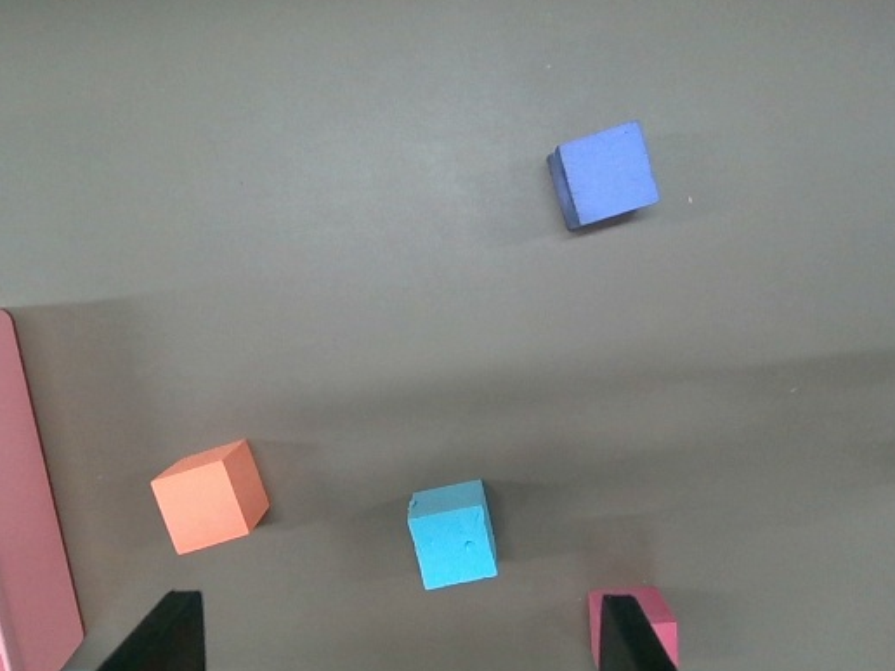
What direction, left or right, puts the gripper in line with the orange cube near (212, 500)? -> Left.
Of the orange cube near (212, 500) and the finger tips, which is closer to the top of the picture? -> The orange cube near (212, 500).
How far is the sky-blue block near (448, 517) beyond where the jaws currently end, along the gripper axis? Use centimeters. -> 33 cm.
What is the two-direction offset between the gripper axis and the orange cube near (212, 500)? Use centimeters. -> Left: 17 cm; down: 8 cm.
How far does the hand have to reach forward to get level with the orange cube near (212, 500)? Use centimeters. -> 34 cm.
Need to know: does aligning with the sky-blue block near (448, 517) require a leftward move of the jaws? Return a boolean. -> False
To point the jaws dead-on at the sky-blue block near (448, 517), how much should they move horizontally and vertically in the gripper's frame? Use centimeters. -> Right: 1 cm; down: 9 cm.
